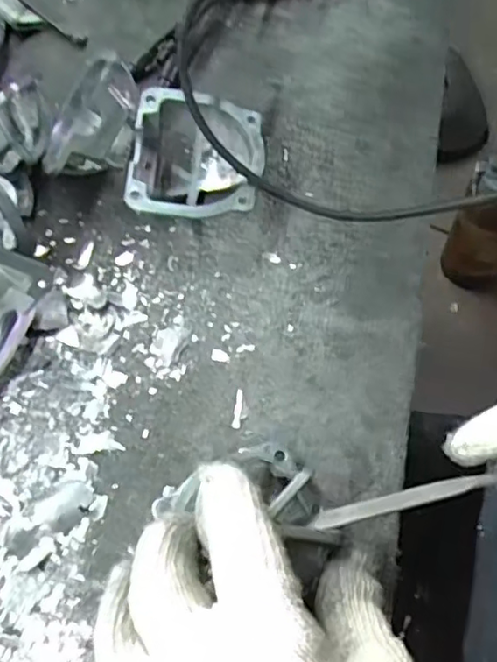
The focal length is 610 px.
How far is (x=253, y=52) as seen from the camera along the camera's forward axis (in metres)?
0.474

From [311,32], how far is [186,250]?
0.719 feet

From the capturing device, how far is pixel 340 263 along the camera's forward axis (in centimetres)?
37.2

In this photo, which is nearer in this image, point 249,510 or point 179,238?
point 249,510

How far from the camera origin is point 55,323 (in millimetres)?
362

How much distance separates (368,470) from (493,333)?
43.83 inches

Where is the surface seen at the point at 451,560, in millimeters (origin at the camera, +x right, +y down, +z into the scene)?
(141, 160, 415)

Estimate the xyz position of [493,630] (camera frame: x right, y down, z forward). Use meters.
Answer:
(0.144, 0.176, 0.349)

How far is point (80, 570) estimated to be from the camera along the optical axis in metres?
0.296

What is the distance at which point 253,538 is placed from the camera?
0.227 m

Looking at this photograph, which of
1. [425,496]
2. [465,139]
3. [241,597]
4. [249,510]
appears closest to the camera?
[241,597]

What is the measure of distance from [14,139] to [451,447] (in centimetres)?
30.9

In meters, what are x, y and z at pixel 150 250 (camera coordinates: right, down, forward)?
(-0.062, -0.051, 0.387)

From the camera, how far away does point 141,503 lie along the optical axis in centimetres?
31.0

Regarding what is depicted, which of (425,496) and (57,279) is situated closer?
(425,496)

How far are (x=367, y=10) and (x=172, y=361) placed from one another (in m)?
0.335

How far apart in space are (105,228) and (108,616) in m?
0.240

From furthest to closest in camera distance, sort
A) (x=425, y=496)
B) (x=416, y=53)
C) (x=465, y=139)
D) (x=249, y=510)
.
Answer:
(x=465, y=139), (x=416, y=53), (x=425, y=496), (x=249, y=510)

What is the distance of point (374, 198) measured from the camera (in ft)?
1.314

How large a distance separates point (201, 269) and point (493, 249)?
0.949 meters

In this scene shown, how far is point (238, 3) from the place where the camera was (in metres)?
0.492

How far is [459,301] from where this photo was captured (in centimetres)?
129.3

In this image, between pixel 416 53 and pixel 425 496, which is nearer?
pixel 425 496
